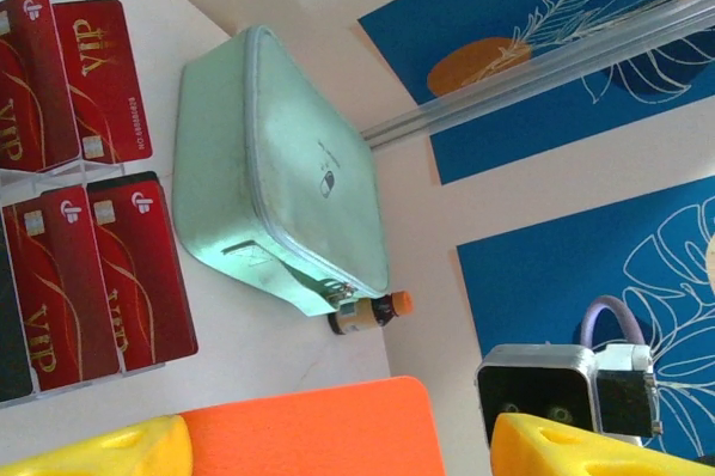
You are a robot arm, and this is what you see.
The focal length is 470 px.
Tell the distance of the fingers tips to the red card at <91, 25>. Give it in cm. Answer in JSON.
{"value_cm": 24.1}
